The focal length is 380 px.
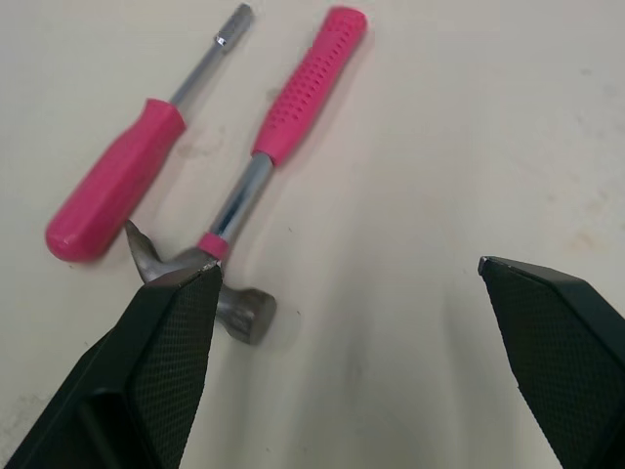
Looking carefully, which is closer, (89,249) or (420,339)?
(420,339)

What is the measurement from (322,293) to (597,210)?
0.115 meters

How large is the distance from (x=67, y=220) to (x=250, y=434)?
11.5cm

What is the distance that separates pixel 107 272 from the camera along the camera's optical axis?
164 millimetres

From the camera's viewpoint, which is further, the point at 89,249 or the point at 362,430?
the point at 89,249

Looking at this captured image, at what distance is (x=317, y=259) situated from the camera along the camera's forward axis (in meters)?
0.155

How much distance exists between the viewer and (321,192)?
17.0 cm

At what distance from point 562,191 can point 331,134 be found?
0.103m

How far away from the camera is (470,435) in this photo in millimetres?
114

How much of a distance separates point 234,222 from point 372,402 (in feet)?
0.285

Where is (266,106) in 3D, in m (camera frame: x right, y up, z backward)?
(-0.025, 0.067, -0.198)

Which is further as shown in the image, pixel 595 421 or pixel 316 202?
pixel 316 202

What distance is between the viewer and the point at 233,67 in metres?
0.213

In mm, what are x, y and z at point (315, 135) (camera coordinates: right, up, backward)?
(1, 48, -185)

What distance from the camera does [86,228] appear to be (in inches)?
6.35

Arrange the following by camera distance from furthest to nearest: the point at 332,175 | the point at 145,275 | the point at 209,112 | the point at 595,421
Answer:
1. the point at 209,112
2. the point at 332,175
3. the point at 145,275
4. the point at 595,421

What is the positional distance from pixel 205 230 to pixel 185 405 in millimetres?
104

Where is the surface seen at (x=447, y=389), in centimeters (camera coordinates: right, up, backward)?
(4.3, -5.0, -12.4)

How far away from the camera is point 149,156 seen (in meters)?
0.180

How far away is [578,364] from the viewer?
0.213ft

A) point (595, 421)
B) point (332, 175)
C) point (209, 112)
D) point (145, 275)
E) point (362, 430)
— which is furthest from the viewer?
point (209, 112)

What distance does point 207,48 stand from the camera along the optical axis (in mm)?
225

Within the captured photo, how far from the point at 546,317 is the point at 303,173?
0.121 meters
